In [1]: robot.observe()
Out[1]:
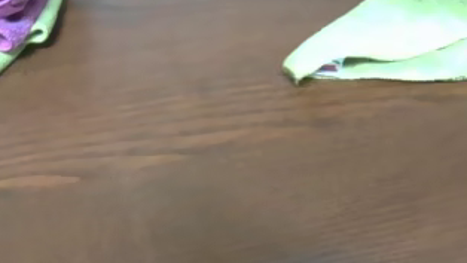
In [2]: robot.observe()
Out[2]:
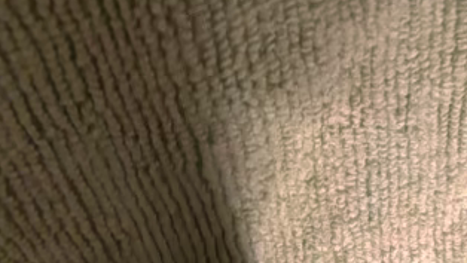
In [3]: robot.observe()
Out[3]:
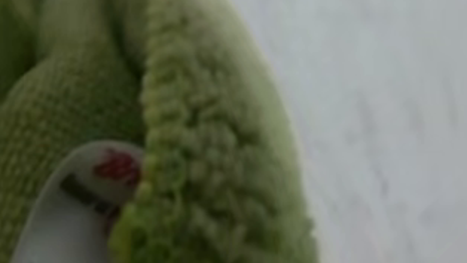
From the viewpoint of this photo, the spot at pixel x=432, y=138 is 10 inches away.
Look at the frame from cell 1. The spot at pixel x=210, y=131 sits 14 inches from the camera.
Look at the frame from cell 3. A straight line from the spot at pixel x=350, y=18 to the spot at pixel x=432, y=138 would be 3 inches long.
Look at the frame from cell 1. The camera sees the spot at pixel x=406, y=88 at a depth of 14 inches.
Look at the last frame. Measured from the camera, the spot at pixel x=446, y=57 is 8 inches away.
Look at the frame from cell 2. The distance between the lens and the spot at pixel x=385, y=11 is 3 inches.
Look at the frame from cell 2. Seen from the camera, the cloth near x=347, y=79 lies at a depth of 3 inches.
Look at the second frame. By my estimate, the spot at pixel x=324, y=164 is 3 inches from the camera.
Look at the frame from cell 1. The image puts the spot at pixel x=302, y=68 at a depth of 15 inches.
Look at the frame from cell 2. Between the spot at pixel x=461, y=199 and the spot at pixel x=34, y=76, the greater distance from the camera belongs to the spot at pixel x=461, y=199.
